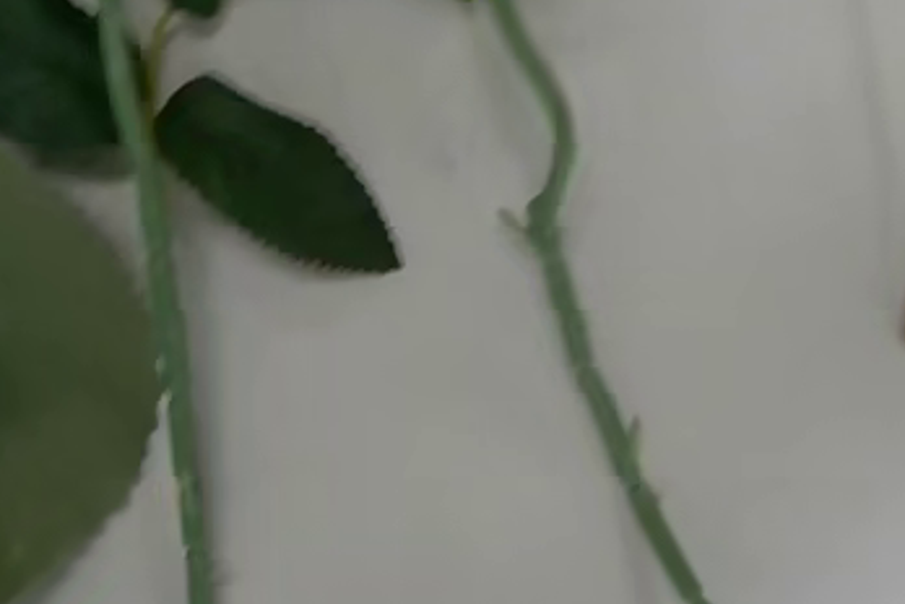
width across the serrated leaf at (287, 186) (cm)	2.7
distance the serrated leaf at (287, 186) to the thin stem at (620, 441) (cm)	10.1
the serrated leaf at (287, 186) longest visible dimension (cm)	6.0
